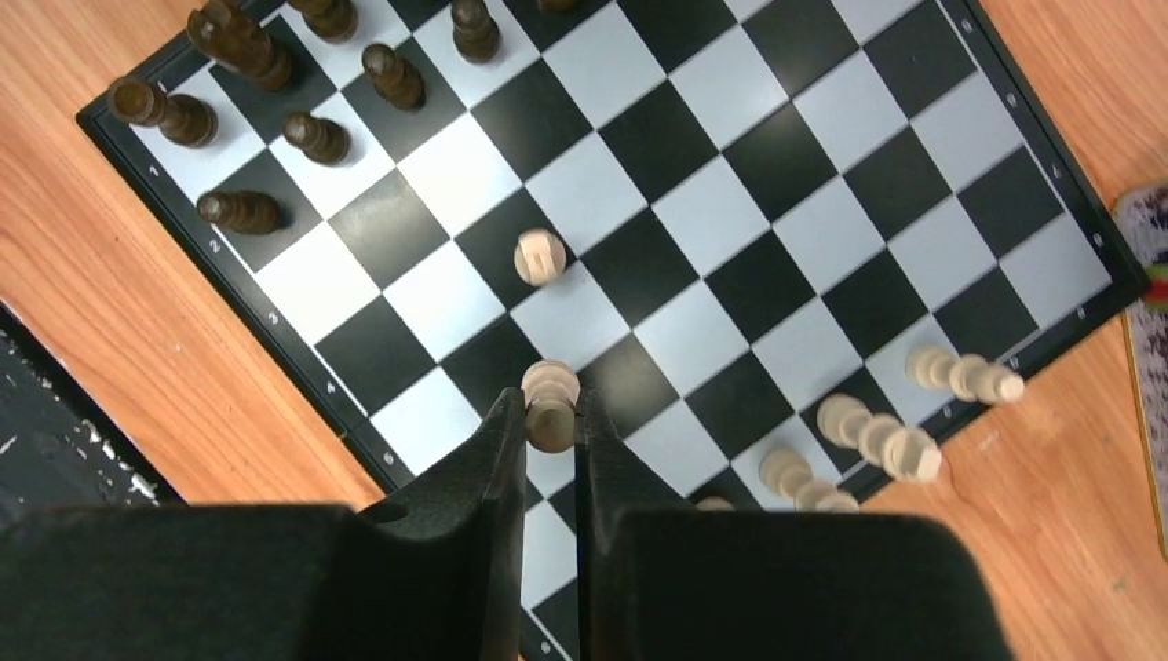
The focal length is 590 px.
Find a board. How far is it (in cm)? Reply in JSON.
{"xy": [772, 165], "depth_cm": 21.2}
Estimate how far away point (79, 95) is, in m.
0.212
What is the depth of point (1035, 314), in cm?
22.3
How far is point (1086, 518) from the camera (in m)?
0.251
